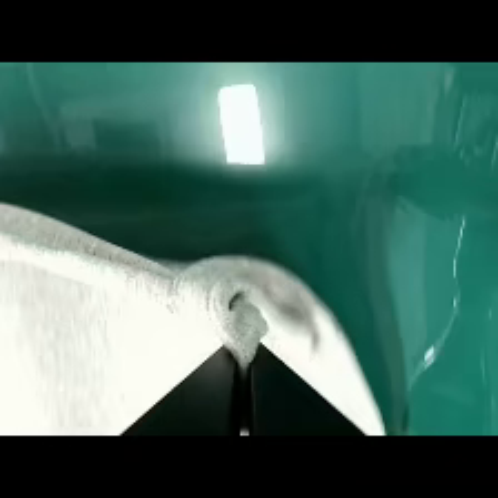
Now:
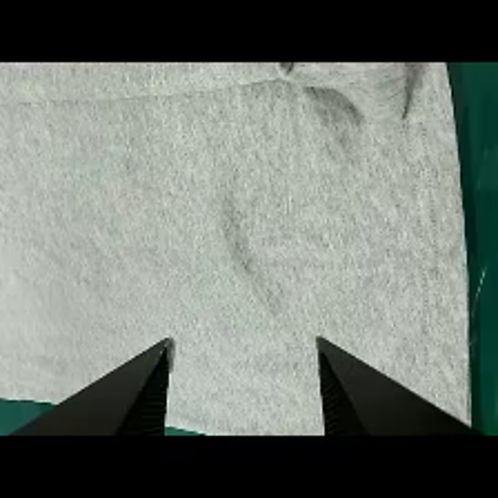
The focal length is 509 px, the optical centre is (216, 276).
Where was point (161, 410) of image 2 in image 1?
on the gripper
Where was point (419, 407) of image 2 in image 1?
on the gripper
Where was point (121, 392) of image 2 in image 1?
on the gripper
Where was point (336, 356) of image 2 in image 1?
on the gripper
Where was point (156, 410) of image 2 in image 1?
on the gripper
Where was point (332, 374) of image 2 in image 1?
on the gripper
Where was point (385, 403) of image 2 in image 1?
on the gripper
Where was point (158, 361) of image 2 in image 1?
on the gripper
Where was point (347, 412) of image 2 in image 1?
on the gripper
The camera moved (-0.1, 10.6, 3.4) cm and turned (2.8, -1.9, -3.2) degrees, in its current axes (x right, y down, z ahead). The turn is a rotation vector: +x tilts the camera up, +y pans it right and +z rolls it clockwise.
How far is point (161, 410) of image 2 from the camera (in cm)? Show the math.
Same point in image 1: it moves with the camera, so can't triangulate
Depth by eye ~ 15.2 cm
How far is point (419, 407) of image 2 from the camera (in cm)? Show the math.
Same point in image 1: it moves with the camera, so can't triangulate
Depth by eye ~ 11.3 cm
